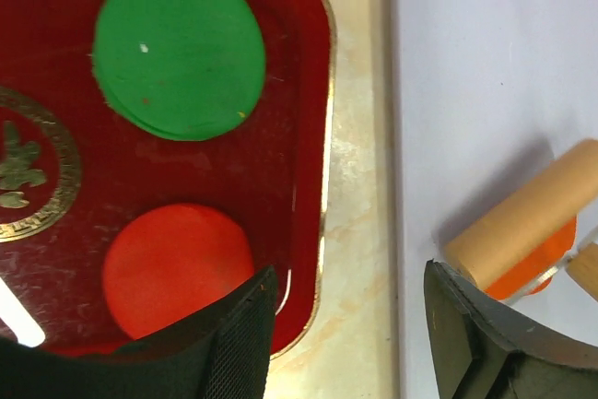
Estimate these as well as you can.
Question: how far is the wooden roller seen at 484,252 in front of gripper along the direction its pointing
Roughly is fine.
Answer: 4 centimetres

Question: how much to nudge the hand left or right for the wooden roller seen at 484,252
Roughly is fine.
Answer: Right by 7 centimetres

